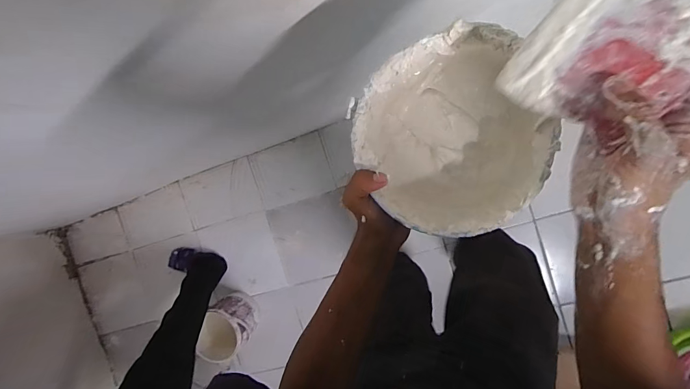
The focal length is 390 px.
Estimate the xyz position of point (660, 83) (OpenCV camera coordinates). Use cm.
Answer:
(20.6, -7.2, 25.4)

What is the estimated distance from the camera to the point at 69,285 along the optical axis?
1470mm

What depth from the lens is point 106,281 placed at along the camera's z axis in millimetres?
1489

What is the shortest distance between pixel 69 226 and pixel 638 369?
5.693 ft

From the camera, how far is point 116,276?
4.891 feet

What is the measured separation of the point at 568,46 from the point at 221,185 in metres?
1.297

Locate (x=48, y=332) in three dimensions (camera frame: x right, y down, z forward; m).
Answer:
(-1.069, 0.495, 1.399)

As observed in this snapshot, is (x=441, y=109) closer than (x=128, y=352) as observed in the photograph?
Yes

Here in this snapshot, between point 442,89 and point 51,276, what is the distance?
1.618 metres

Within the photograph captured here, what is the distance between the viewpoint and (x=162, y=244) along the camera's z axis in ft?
4.773

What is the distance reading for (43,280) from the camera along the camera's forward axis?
140.8 cm

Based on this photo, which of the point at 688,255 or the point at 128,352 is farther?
the point at 128,352

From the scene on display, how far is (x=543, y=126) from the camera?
35.0 cm

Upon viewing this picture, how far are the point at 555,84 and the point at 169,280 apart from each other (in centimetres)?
153.1

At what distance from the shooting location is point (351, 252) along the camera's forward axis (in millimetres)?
439

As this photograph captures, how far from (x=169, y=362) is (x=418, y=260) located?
79.9cm

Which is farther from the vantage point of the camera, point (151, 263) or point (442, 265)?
point (151, 263)

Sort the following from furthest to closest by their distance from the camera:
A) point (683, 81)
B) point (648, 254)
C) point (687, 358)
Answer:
point (687, 358) → point (648, 254) → point (683, 81)

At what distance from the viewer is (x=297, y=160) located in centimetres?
137.8

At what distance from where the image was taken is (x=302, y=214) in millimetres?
1419

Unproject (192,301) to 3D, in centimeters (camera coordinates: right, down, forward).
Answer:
(-49.5, 34.7, 126.0)

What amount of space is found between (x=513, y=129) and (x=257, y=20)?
0.333 meters

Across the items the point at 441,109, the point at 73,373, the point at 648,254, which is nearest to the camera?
the point at 648,254
